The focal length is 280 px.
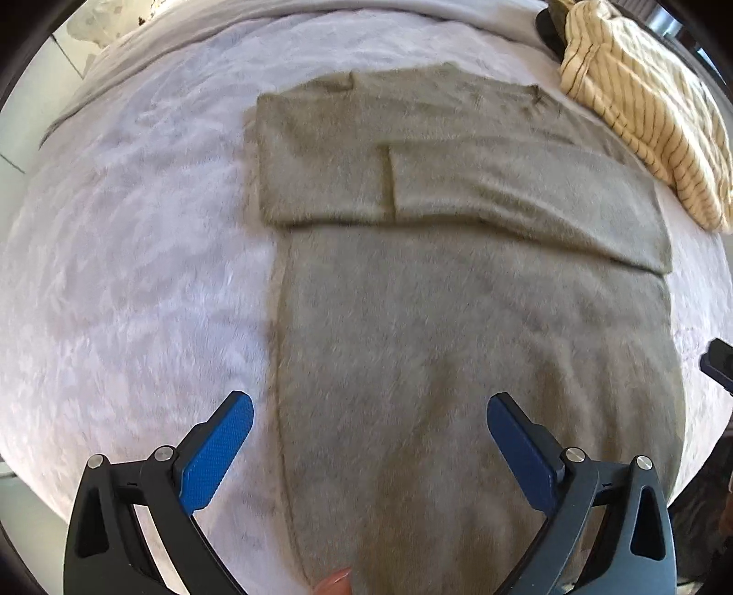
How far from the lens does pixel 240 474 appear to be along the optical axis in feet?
0.52

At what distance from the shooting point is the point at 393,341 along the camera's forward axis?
0.588ft

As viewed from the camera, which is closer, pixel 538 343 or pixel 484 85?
pixel 538 343

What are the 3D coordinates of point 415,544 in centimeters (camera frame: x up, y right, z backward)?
(-16.9, 3.5, -14.9)

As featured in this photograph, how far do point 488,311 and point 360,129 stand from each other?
18.0 cm

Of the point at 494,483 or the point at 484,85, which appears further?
the point at 484,85

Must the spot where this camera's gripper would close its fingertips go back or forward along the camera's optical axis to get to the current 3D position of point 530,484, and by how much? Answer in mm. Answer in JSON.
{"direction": "back", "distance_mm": 67}

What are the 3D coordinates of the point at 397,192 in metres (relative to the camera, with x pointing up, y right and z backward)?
(0.087, 0.023, -0.196)

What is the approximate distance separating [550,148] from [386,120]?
0.17 meters

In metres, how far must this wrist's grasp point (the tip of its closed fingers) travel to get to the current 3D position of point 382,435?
0.06

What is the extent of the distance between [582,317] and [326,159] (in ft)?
0.81

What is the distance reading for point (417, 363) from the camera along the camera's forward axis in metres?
0.18

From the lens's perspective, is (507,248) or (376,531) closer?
(376,531)

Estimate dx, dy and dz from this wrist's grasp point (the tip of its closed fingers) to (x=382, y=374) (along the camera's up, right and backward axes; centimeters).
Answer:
(-0.6, 1.0, -4.4)

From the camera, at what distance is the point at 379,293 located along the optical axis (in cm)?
18.6

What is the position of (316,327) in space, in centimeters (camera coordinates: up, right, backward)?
(-1.1, -3.2, -17.6)

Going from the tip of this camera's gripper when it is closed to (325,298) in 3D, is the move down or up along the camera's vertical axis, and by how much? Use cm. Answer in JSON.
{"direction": "up", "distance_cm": 4.3}

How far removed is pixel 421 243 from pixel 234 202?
0.14 metres

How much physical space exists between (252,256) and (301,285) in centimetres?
4.2

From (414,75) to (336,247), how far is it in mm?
220

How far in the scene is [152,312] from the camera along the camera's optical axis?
0.556ft

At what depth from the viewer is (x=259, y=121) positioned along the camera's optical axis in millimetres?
202

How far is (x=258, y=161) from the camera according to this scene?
198mm

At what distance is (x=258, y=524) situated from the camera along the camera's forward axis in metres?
0.15

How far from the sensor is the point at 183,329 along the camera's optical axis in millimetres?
167
